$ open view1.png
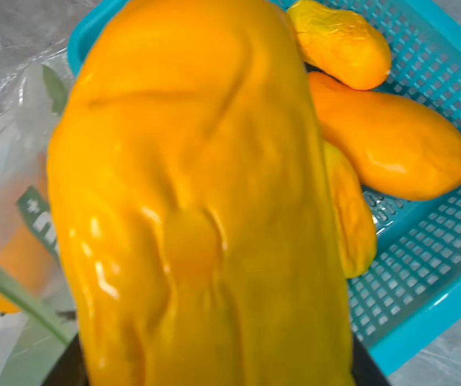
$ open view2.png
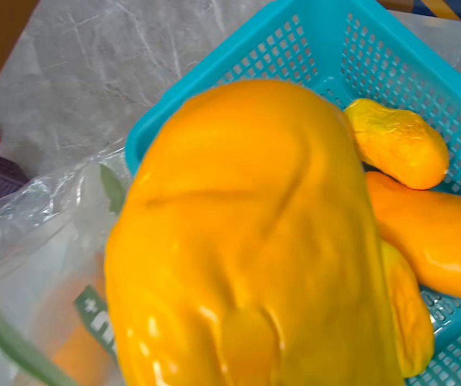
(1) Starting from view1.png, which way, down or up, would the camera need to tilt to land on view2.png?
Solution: Up
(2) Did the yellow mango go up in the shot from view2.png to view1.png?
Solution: Yes
